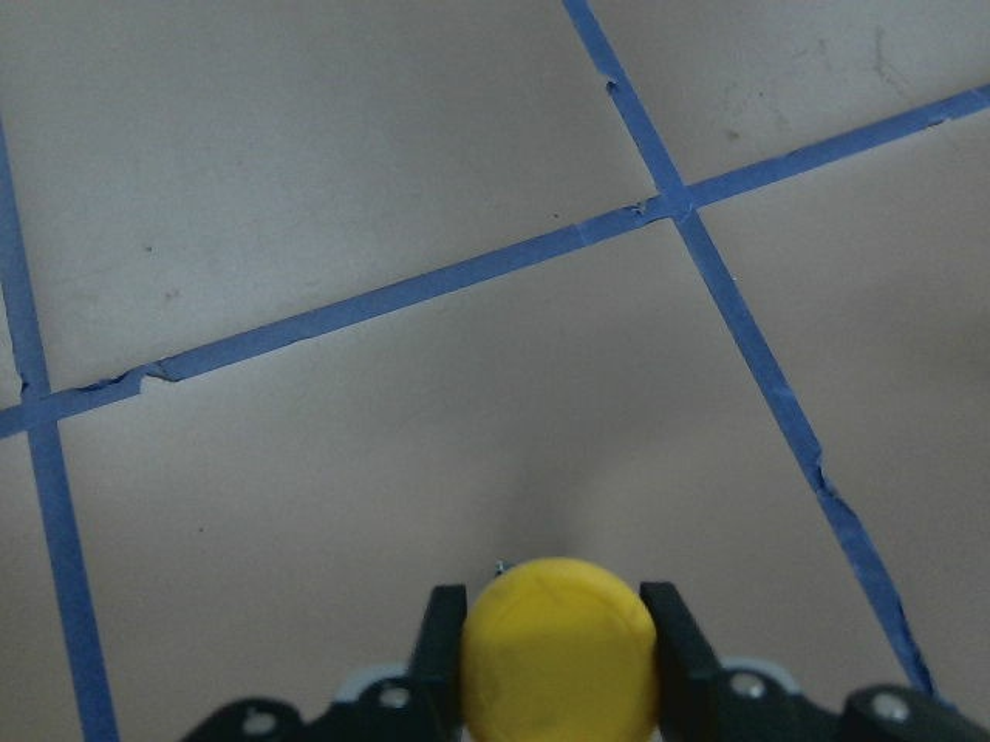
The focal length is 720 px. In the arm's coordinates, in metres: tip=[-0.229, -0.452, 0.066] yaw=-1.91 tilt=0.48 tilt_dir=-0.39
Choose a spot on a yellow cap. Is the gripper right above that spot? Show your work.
Yellow cap: at (559, 640)
Going straight down, the gripper lands at: (551, 629)
Gap right in the image ~ -0.001 m
Gap up in the image ~ -0.003 m
Image right, in the arm's axes = (cos(yaw), sin(yaw)) = (cos(-1.91), sin(-1.91)) = (-0.333, -0.943)
Image up, in the arm's axes = (-sin(yaw), cos(yaw)) = (0.943, -0.333)
Move = gap right * image right + gap up * image up = -0.001 * (-0.333, -0.943) + (-0.003) * (0.943, -0.333) = (-0.002, 0.002) m
Target = tip + move = (-0.229, -0.452) + (-0.002, 0.002) = (-0.231, -0.450) m
Distance to move = sqrt((-0.002)**2 + 0.002**2) = 0.003 m
Lined up (within 0.02 m)? 0.003 < 0.02, so yes
